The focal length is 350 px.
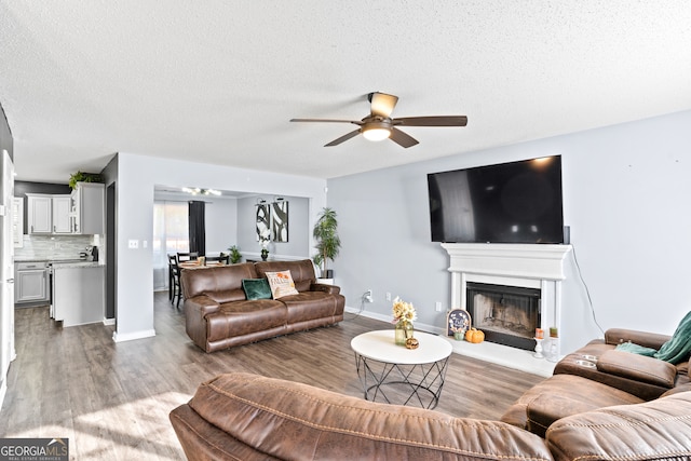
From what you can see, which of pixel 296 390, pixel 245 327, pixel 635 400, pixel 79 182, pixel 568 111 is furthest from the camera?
pixel 79 182

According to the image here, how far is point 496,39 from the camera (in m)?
1.93

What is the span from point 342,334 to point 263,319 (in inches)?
45.4

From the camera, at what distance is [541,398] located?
1633 millimetres

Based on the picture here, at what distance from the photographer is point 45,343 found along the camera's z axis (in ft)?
14.3

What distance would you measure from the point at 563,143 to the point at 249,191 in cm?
446

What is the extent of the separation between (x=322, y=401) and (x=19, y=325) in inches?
266

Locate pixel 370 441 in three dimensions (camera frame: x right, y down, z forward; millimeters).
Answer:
(49, 405, 665)

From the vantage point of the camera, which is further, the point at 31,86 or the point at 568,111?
the point at 568,111

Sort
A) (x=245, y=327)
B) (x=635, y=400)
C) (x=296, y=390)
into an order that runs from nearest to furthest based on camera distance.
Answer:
(x=296, y=390) → (x=635, y=400) → (x=245, y=327)

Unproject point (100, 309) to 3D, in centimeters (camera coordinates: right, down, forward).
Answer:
(-390, 126, 550)

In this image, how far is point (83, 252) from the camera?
7.23 m

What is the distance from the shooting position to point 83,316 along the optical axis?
5.33m

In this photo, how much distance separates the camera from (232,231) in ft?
32.5

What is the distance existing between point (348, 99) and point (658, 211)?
302cm

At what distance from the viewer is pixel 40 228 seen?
6.78 m

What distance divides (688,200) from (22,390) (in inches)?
239

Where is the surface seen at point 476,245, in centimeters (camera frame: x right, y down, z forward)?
(167, 19, 439)

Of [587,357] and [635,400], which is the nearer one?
[635,400]

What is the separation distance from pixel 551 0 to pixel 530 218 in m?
2.54

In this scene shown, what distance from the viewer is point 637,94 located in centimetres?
268

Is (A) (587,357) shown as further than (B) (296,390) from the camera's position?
Yes

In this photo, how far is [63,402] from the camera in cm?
282
